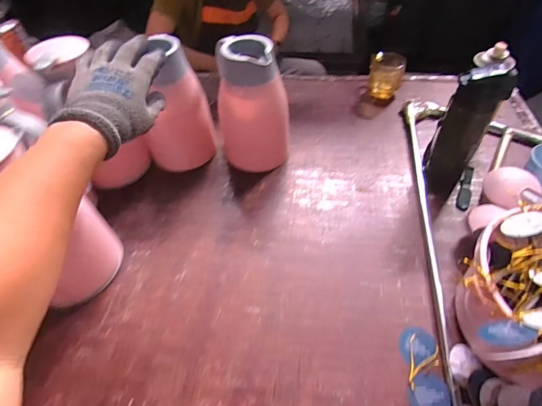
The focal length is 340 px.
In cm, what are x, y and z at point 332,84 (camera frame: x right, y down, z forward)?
(15.9, -30.3, 87.2)

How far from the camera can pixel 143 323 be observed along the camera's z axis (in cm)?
51.3

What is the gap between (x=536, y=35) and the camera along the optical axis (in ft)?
4.847

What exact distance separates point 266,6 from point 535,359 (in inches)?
54.87

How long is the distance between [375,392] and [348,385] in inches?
1.33

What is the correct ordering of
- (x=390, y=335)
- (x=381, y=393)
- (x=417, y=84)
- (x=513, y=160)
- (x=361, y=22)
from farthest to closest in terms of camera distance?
(x=361, y=22) → (x=417, y=84) → (x=513, y=160) → (x=390, y=335) → (x=381, y=393)

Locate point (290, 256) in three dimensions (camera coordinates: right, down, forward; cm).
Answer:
(3.3, 8.9, 56.9)

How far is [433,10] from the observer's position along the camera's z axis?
1.670m

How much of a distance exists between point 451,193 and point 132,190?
2.024 feet

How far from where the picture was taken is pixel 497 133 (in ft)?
2.368

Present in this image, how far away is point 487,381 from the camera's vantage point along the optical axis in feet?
1.373

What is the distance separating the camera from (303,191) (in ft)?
2.153

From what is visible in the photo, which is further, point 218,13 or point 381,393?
point 218,13

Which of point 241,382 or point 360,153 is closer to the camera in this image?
point 241,382

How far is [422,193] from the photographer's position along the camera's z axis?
628 mm

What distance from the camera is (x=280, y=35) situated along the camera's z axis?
4.672 feet

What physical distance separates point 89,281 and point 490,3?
1.835 m

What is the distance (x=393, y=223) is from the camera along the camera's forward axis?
60.7 cm

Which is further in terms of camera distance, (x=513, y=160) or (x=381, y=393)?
(x=513, y=160)

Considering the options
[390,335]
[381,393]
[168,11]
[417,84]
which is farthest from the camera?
[168,11]

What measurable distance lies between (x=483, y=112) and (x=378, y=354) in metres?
0.407

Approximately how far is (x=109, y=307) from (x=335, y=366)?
344 millimetres

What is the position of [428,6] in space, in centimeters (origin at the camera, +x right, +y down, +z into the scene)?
(78.9, -98.2, 167.7)
